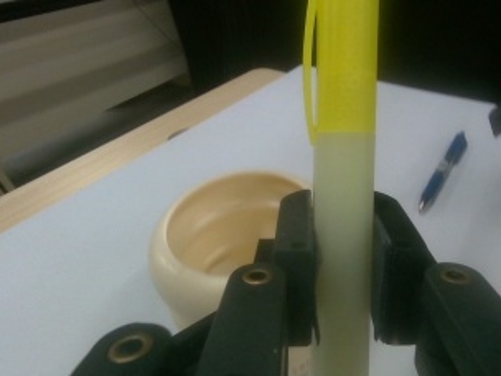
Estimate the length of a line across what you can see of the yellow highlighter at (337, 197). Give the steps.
True size: about 1.5 cm
Edge pixels: (313, 197), (373, 198)
Size in pixels = sqrt((373 - 313)^2 + (198 - 197)^2) = 60 px
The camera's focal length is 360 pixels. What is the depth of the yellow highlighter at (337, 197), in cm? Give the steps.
Depth = focal length * true size / size in pixels = 360 * 1.5 / 60 = 9.0 cm
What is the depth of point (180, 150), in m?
0.423
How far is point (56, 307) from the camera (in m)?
0.265
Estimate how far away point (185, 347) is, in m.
0.064
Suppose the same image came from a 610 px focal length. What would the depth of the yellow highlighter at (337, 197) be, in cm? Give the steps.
Depth = focal length * true size / size in pixels = 610 * 1.5 / 60 = 15.2 cm
